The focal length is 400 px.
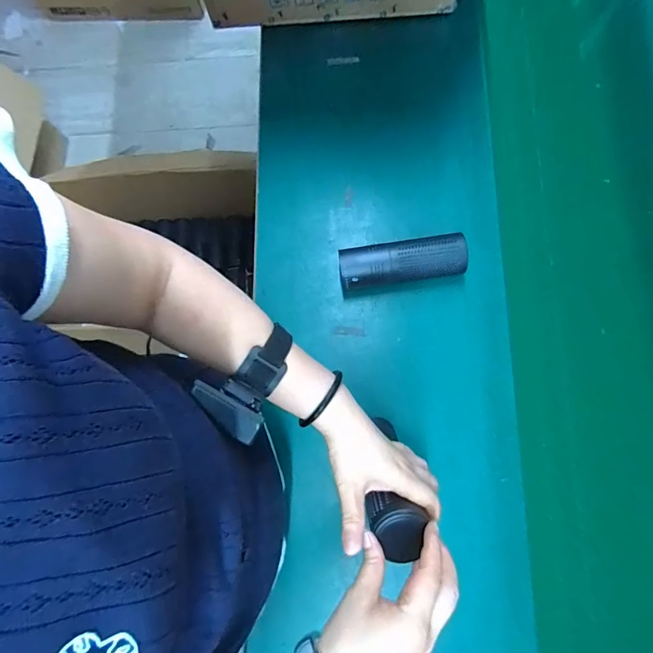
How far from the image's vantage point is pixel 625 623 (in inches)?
24.50

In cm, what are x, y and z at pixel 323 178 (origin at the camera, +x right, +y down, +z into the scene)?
(-0.4, -22.2, 60.4)

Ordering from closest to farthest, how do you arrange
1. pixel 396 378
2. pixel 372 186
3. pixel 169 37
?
pixel 396 378
pixel 372 186
pixel 169 37

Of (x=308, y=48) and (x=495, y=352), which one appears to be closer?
(x=495, y=352)

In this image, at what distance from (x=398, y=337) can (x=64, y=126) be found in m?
1.598

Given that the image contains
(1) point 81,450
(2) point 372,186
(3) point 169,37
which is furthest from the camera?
(3) point 169,37

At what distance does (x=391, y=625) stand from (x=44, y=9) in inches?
91.29

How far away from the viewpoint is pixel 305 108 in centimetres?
62.4

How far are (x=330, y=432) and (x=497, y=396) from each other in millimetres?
283

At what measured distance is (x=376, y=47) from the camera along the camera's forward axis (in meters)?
0.646

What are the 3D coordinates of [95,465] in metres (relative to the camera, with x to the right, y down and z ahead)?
(-0.094, 0.056, 0.162)

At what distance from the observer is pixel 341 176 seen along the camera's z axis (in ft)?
1.985

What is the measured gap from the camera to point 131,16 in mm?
1607

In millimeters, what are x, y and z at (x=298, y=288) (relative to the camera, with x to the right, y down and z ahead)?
(-40, -54, 572)

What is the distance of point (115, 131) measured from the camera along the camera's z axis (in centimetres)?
152.0

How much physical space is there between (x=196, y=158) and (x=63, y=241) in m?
0.983

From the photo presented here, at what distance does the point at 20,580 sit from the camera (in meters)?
0.142

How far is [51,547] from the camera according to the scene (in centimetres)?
14.6

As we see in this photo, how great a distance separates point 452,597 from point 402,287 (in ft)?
1.186

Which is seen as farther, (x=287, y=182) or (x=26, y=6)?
(x=26, y=6)

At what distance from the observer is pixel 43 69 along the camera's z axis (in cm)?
158.1

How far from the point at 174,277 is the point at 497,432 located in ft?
1.429

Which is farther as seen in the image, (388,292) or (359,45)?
(359,45)
